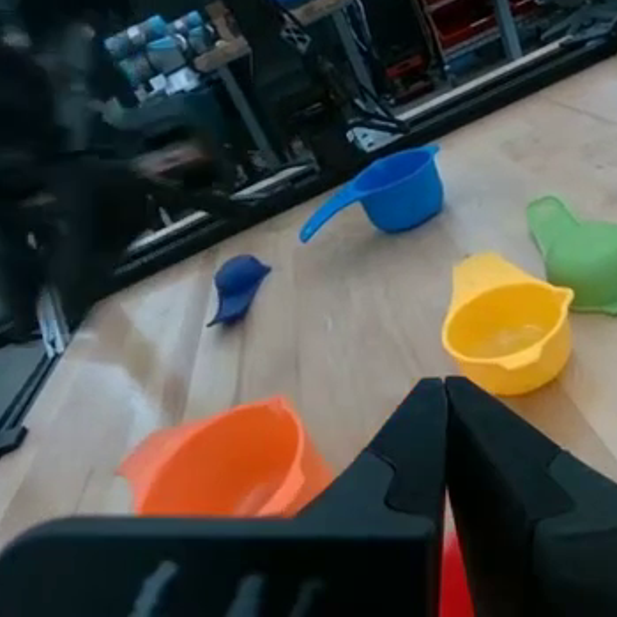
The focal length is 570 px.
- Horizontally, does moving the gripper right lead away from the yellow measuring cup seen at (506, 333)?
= no
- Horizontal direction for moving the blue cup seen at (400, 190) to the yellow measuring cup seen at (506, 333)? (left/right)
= right
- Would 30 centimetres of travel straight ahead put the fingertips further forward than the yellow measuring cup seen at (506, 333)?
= yes
